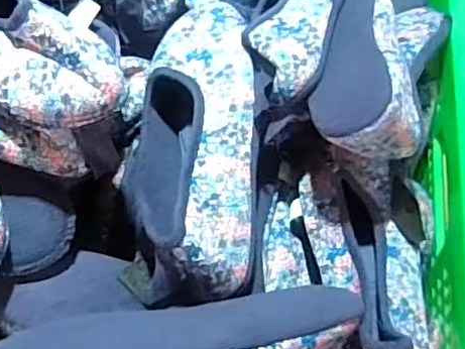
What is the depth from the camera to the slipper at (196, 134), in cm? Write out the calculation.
Opposite edges: (192, 6), (191, 299)
Real size parallel to the image plane ≈ 24.2 cm
Apparent size = √((192 − 191)² + (299 − 6)²) = 293 px
Focal length ≈ 640 px
Distance from the camera = focal length × real size ÷ apparent size = 640 × 24.2 ÷ 293 = 52.9 cm
